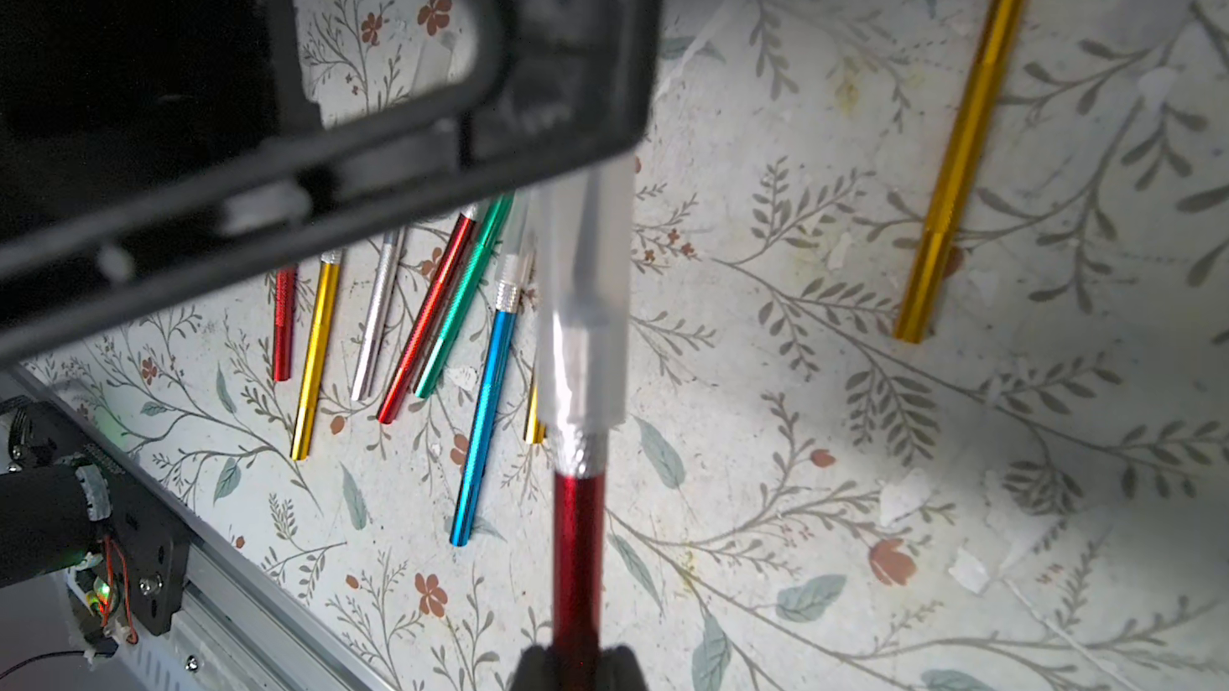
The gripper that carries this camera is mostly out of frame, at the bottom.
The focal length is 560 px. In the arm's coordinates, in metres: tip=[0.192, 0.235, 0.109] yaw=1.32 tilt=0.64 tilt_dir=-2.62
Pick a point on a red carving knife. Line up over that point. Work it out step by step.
Red carving knife: pixel (578, 553)
Where the gripper would land: (729, 521)
Offset right in the image ≈ 0.006 m, ignoring height (the point only appears left of the landing spot because of the viewpoint)
Offset up in the image ≈ 0.026 m, ignoring height (the point only appears below the landing spot because of the viewpoint)
Image right, in the arm's axes = (cos(yaw), sin(yaw)) = (cos(1.32), sin(1.32)) = (0.248, 0.969)
Image up, in the arm's axes = (-sin(yaw), cos(yaw)) = (-0.969, 0.248)
Move = offset right · image right + offset up · image up = 0.006 · (0.248, 0.969) + 0.026 · (-0.969, 0.248) = (-0.024, 0.012) m
Goal = tip + move = (0.192, 0.235) + (-0.024, 0.012) = (0.168, 0.247) m
Distance to move = √((-0.024)² + 0.012²) = 0.027 m
Lined up to begin with (within 0.02 m)? 0.027 ≥ 0.02, so no
